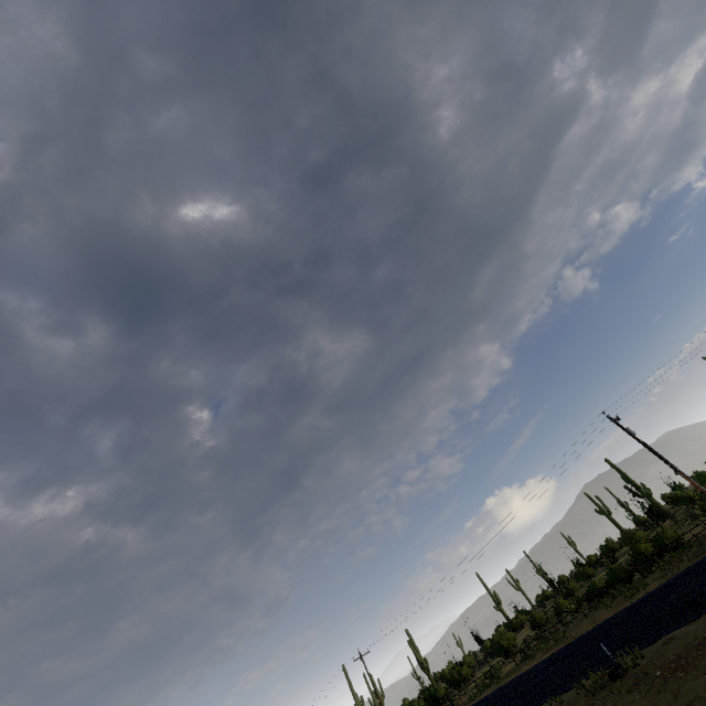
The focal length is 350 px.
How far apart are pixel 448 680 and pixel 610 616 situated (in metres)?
31.5

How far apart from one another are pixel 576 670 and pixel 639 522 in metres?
55.7

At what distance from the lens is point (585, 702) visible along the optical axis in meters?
12.7

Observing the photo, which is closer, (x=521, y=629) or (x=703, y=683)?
(x=703, y=683)

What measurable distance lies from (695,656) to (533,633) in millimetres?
37190

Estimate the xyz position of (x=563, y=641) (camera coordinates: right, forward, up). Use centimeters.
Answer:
(1412, 2372, -1938)

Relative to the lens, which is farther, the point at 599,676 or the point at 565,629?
the point at 565,629

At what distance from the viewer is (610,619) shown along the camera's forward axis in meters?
20.2

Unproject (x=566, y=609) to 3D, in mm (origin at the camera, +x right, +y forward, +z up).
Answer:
(18537, 30656, -22274)

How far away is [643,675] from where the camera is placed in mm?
11414

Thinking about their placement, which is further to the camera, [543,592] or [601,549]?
[543,592]

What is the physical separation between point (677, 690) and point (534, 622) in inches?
1312

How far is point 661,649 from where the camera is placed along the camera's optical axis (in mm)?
12086

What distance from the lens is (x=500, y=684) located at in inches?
1045

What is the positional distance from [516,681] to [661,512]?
3452 centimetres

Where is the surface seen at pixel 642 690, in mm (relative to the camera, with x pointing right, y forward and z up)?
(8844, 10781, -10293)

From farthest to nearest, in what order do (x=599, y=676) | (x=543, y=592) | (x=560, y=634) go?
1. (x=543, y=592)
2. (x=560, y=634)
3. (x=599, y=676)

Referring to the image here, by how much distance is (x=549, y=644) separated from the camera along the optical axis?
25.5 m

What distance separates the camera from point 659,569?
2150cm

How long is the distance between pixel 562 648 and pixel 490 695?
279 inches

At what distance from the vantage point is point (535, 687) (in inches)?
727

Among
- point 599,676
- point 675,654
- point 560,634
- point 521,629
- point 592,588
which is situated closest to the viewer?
point 675,654

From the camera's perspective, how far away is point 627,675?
12.2 meters
